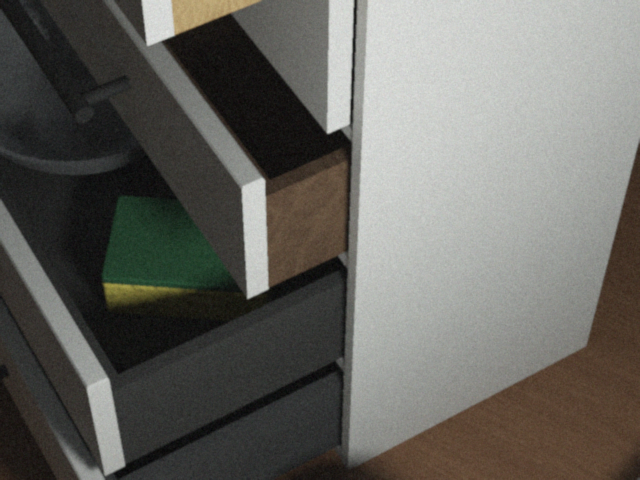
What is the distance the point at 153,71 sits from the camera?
2.464ft

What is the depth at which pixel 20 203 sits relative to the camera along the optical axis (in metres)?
0.933

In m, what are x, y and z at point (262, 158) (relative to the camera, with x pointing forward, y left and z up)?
(0.826, 0.031, 0.044)

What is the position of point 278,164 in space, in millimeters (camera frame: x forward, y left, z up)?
(823, 23, 41)

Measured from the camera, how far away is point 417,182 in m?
0.753

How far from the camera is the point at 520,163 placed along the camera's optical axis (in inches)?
31.22

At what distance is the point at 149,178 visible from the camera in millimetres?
946

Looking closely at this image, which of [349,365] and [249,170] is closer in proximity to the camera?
[249,170]

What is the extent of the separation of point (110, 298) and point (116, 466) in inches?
4.07

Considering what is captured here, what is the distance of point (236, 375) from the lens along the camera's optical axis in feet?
2.690

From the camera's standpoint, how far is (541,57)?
0.733 meters

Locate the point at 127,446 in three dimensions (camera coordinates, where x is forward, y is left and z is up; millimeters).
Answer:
(812, 103, -110)

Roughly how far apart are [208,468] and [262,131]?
0.198 m

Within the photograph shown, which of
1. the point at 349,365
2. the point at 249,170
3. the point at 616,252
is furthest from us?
the point at 616,252

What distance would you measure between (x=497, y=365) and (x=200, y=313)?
199 mm

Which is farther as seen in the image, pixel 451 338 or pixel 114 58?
pixel 451 338

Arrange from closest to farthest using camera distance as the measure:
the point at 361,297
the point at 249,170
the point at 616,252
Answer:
the point at 249,170 → the point at 361,297 → the point at 616,252

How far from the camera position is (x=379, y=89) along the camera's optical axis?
2.238ft

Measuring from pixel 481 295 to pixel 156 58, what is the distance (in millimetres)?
245

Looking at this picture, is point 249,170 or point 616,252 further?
point 616,252

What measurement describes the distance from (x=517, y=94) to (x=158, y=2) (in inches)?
8.86

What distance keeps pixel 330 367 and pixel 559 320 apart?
0.149 metres

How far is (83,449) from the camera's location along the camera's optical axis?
33.10 inches
